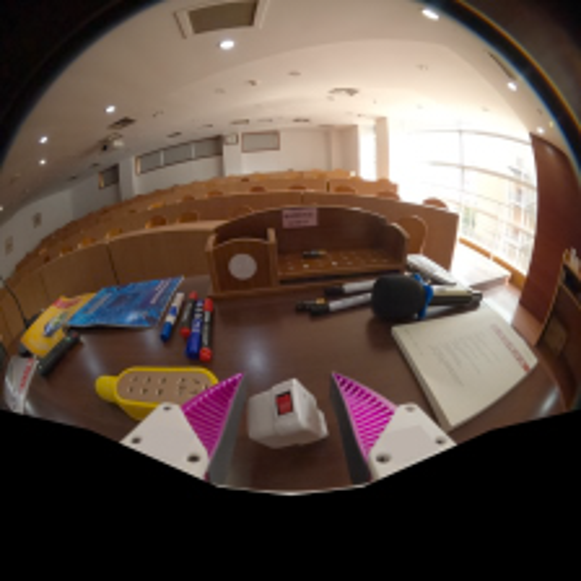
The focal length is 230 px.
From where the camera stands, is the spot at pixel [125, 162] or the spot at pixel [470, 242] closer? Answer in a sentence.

The spot at pixel [470, 242] is in front.

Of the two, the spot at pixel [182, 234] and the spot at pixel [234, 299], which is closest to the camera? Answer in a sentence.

Pretty sure it's the spot at pixel [234, 299].

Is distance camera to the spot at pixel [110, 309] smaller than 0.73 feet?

no

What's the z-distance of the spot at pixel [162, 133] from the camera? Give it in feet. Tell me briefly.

Somewhere near 11.5 feet.

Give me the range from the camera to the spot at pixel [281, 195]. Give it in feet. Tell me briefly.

Maybe 8.6 feet.

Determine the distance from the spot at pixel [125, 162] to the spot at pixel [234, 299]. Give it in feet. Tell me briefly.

25.3 feet

